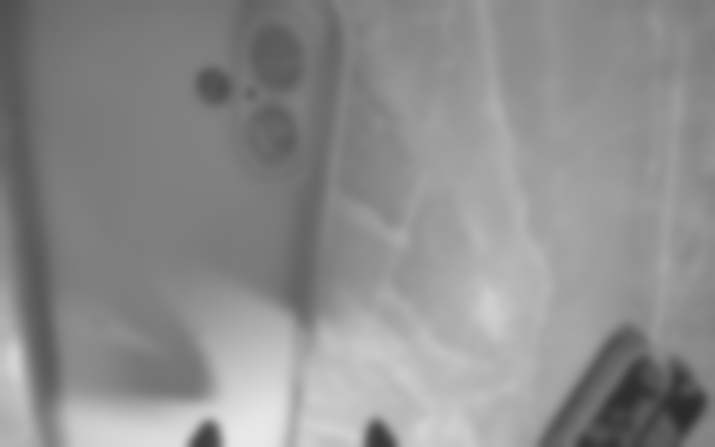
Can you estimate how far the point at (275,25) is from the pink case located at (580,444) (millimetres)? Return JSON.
{"answer_mm": 266}
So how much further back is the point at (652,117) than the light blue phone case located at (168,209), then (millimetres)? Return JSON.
{"answer_mm": 104}
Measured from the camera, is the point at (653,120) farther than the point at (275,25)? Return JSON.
{"answer": true}
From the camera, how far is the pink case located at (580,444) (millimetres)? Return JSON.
{"answer_mm": 220}
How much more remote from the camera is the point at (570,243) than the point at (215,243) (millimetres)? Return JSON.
{"answer_mm": 90}
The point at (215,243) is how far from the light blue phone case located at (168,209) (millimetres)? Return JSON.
{"answer_mm": 15}
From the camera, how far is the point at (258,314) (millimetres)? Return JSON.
{"answer_mm": 100}
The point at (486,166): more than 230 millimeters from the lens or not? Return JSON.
{"answer": false}
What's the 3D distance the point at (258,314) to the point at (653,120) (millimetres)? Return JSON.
{"answer_mm": 195}
